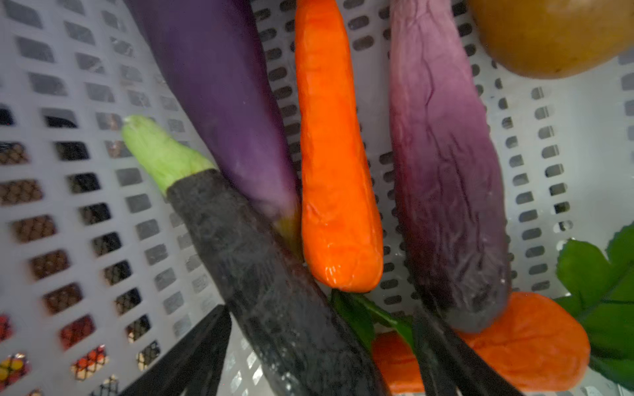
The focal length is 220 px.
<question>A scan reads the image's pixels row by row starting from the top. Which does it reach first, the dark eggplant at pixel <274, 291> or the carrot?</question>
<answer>The carrot</answer>
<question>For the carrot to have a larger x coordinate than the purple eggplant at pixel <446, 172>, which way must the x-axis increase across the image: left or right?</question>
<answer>Left</answer>
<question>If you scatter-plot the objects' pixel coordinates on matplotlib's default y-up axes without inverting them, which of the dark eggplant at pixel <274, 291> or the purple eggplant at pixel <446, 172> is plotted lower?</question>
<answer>The purple eggplant</answer>
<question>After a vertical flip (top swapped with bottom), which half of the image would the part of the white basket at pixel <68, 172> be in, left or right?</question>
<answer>Left</answer>
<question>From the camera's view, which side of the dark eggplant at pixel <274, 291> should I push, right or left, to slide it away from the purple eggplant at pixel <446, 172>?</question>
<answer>Right</answer>
